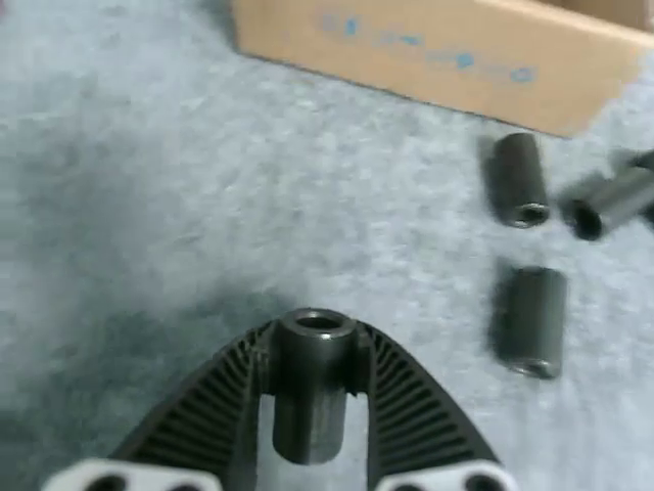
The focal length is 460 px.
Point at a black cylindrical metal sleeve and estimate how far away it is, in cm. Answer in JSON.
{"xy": [532, 337], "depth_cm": 14.8}
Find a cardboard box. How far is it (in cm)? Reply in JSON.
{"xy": [539, 65], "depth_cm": 17.0}
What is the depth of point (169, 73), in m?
0.192
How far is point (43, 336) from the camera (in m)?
0.143
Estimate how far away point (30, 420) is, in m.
0.132
